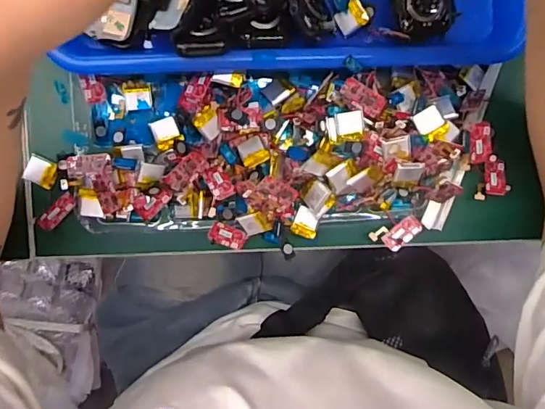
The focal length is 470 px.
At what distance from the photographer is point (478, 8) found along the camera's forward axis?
330mm

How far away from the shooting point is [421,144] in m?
0.316

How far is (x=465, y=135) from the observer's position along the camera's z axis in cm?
33.2

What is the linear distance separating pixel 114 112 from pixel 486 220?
11.16 inches

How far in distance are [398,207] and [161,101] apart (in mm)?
191

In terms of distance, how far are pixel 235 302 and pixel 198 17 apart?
0.294m

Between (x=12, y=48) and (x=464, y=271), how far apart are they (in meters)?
0.683

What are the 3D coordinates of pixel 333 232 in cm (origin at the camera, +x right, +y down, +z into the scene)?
(4.6, 2.1, 35.6)

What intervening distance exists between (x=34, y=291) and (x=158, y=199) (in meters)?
0.640

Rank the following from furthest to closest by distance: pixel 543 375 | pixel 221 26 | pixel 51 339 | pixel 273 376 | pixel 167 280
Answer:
pixel 51 339 → pixel 167 280 → pixel 273 376 → pixel 221 26 → pixel 543 375

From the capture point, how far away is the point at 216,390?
0.305 m

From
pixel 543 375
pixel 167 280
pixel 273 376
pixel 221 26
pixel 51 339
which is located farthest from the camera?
pixel 51 339

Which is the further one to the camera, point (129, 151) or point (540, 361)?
point (129, 151)

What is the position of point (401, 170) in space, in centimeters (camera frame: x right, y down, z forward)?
(8.7, -2.3, 31.5)

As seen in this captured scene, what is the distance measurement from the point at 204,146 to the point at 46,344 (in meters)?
0.710

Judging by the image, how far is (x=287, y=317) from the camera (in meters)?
0.464

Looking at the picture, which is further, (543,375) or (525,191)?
(525,191)

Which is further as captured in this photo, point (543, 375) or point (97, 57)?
point (97, 57)

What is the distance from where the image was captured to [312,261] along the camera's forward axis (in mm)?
532

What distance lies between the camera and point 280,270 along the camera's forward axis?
0.530 meters

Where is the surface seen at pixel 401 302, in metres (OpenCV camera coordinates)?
(0.122, 0.093, 0.446)

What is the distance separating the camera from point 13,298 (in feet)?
2.755

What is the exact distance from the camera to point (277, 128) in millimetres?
332
